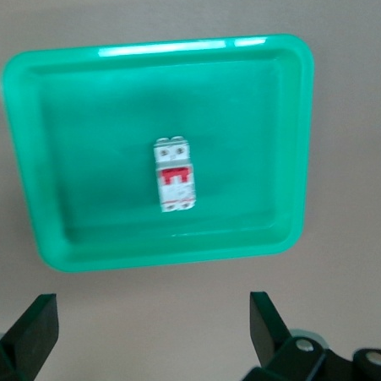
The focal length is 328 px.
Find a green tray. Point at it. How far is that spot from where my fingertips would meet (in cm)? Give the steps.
Where the fingertips would meet: pixel (153, 298), depth ≈ 16.4 cm
Green tray: pixel (39, 145), depth ≈ 37.8 cm
Forward = object depth − fingertip depth = 37.8 − 16.4 = 21.4 cm
Right of the fingertips ≈ -14.7 cm
Down from the fingertips ≈ -10.0 cm
Straight-line distance = √(forward² + right² + down²) = √(21.4² + (-14.7)² + (-10.0)²) = 27.8 cm
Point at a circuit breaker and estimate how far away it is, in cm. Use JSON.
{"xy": [175, 176], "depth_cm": 33.8}
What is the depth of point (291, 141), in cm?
38.3
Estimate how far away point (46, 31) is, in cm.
34.7
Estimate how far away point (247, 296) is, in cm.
47.8
